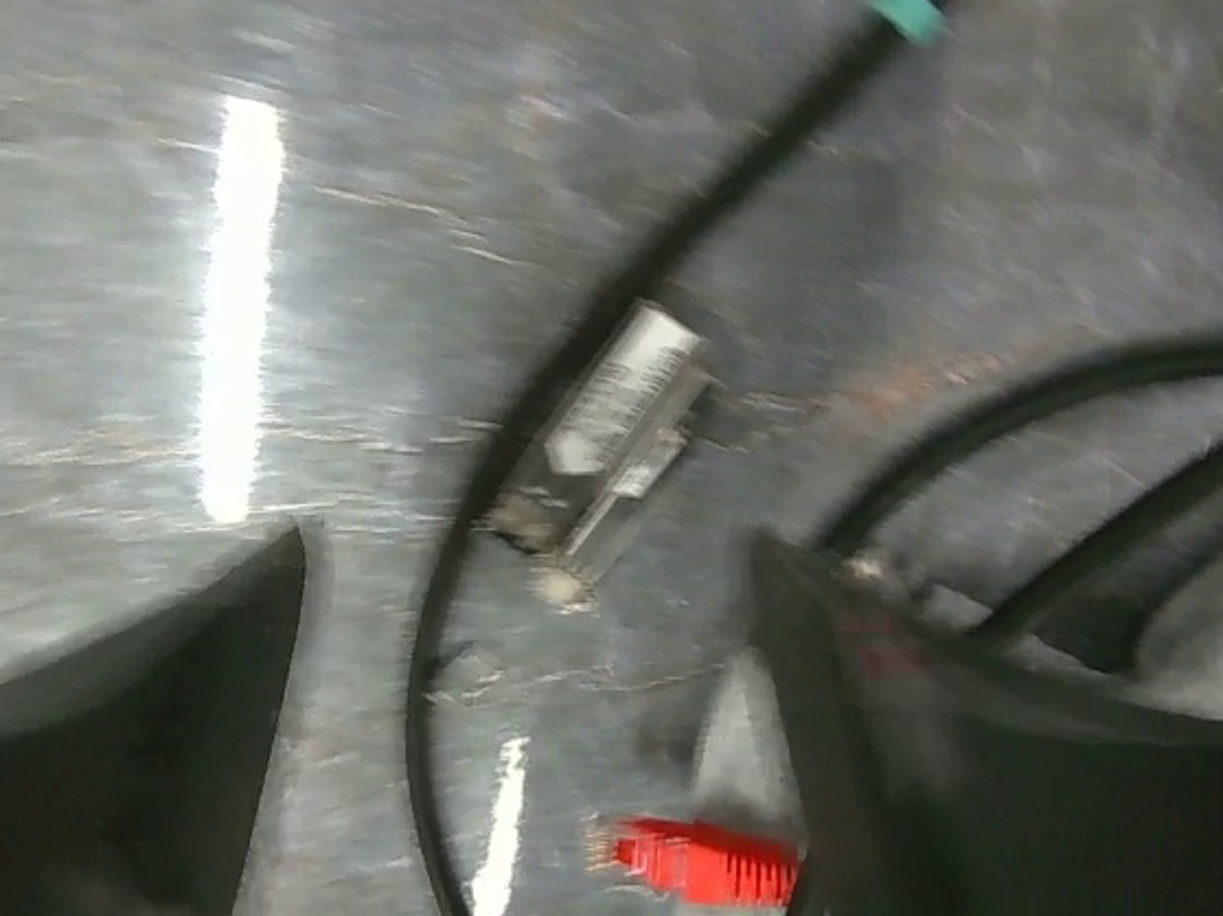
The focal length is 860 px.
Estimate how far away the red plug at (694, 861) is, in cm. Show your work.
True span ≈ 1.6 cm
Endpoints: (685, 901), (705, 820)
Apparent span = sqrt((705 - 685)^2 + (901 - 820)^2) = 83 px
Distance = focal length * true span / apparent span = 860 * 1.6 / 83 = 16.6 cm
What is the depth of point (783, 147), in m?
0.15
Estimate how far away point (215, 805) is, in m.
0.10
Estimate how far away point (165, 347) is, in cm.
17.4
